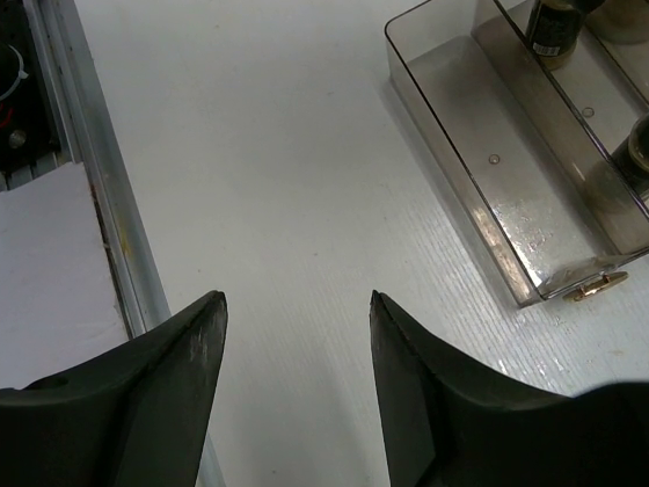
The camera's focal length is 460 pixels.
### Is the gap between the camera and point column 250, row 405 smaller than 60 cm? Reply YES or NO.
YES.

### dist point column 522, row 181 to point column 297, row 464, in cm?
About 27.4 cm.

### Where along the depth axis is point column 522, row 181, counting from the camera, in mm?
About 351 mm.

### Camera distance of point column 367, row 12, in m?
About 0.416 m.

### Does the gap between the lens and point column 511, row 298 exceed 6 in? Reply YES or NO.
YES.

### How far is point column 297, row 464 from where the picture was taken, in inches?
About 13.1 in.

